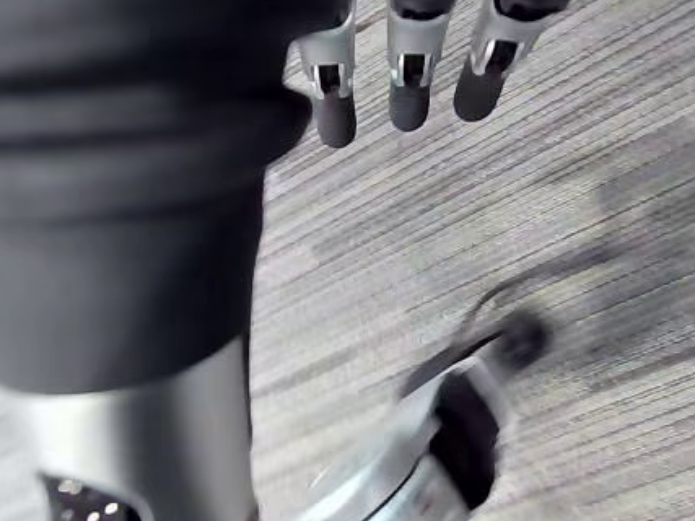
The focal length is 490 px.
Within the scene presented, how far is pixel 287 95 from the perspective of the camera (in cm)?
6.4

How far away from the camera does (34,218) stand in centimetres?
5.8

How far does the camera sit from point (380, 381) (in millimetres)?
624

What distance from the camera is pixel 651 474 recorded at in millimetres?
549

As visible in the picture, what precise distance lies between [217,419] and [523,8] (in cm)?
11.0

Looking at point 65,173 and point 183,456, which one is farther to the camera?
point 183,456

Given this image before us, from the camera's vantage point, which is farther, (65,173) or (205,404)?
(205,404)

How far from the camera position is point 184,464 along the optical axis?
0.082m

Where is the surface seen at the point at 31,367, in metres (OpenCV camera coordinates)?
(-0.046, 0.015, 0.072)

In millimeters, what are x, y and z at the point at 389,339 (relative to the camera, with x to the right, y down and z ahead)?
(53, 98, 617)

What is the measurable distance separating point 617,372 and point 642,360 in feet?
0.092

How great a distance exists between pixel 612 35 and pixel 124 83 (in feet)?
1.967

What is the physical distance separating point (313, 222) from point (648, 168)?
0.385 meters

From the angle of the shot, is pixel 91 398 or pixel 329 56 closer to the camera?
pixel 91 398

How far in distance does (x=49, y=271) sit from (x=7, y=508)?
0.973 meters

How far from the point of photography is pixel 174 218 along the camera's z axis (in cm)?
6.3

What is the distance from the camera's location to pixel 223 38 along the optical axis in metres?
0.053

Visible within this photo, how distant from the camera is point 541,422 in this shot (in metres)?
0.577

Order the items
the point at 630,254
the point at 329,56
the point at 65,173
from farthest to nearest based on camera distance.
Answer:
1. the point at 630,254
2. the point at 329,56
3. the point at 65,173

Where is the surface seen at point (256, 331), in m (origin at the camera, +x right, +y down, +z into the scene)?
(-0.123, 0.095, 0.667)

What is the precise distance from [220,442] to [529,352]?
53.6 centimetres

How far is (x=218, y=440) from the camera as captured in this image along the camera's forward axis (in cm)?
9.3

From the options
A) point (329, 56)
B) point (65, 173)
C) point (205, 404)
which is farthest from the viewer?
point (329, 56)
